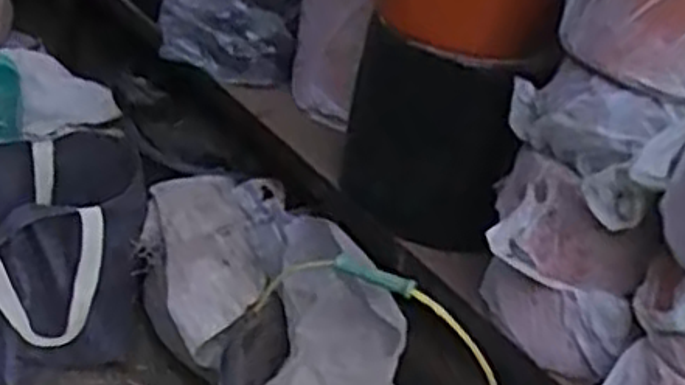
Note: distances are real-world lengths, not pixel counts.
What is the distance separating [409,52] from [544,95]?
0.626ft

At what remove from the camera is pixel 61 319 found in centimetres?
102.4

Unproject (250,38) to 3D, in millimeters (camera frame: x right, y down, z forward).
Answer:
(-114, -191, 1164)

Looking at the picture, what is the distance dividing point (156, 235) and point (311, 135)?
0.227 meters

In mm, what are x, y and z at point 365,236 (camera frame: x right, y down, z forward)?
(26, 52, 1109)

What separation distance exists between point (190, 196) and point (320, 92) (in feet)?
0.682

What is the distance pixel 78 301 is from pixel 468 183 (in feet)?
1.460

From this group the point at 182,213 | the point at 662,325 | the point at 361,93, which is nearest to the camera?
the point at 662,325

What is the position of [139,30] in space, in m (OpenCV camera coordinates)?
(-0.263, -0.211, 1.199)

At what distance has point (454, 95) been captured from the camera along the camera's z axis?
93.5 cm

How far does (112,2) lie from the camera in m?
1.239

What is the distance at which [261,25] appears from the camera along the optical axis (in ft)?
3.837

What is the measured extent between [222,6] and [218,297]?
1.191 ft

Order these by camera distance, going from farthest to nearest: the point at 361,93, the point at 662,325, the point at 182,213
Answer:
the point at 182,213 > the point at 361,93 > the point at 662,325

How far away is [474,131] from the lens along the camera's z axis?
94.8 cm

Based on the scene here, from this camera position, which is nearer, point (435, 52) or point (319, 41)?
point (435, 52)

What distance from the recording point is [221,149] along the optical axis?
4.190ft

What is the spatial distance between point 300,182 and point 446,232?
20.8cm

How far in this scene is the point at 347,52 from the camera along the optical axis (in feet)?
3.536

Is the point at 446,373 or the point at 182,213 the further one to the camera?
the point at 182,213

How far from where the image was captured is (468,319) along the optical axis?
909 mm

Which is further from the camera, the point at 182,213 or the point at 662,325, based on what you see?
the point at 182,213

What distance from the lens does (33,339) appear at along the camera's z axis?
3.298 ft
